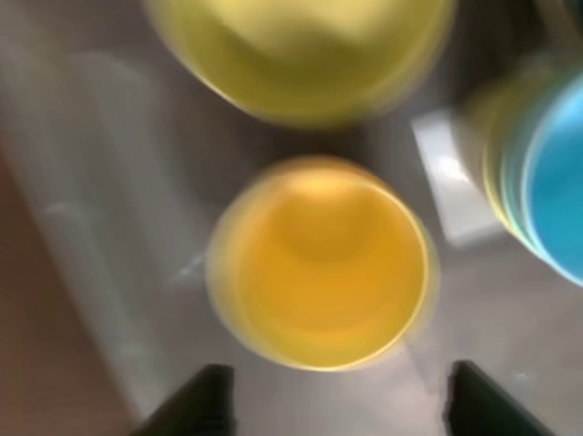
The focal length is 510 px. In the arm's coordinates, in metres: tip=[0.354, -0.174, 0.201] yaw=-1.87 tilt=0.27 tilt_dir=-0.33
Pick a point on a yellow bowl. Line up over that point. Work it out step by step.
Yellow bowl: pixel (300, 10)
Spot straight below the gripper: (322, 201)
Gap right in the image ≈ -0.012 m
Gap up in the image ≈ 0.101 m
Image right, in the arm's axes = (cos(yaw), sin(yaw)) = (cos(-1.87), sin(-1.87)) = (-0.295, -0.956)
Image up, in the arm's axes = (-sin(yaw), cos(yaw)) = (0.956, -0.295)
Move = gap right × image right + gap up × image up = -0.012 × (-0.295, -0.956) + 0.101 × (0.956, -0.295) = (0.100, -0.018) m
New position = tip + move = (0.354, -0.174) + (0.100, -0.018) = (0.454, -0.192) m
Length of the move = √(0.100² + (-0.018)²) = 0.102 m
Lined up before the move (within 0.02 m)? 0.102 ≥ 0.02, so no
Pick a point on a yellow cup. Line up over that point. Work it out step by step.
Yellow cup: pixel (321, 254)
Spot straight below the gripper: (322, 201)
Gap right in the image ≈ 0.000 m
Gap up in the image ≈ -0.030 m
Image right, in the arm's axes = (cos(yaw), sin(yaw)) = (cos(-1.87), sin(-1.87)) = (-0.295, -0.956)
Image up, in the arm's axes = (-sin(yaw), cos(yaw)) = (0.956, -0.295)
Move = gap right × image right + gap up × image up = 0.000 × (-0.295, -0.956) + (-0.030) × (0.956, -0.295) = (-0.029, 0.009) m
New position = tip + move = (0.354, -0.174) + (-0.029, 0.009) = (0.325, -0.165) m
Length of the move = √((-0.029)² + 0.009²) = 0.030 m
Lined up before the move (within 0.02 m)? 0.030 ≥ 0.02, so no
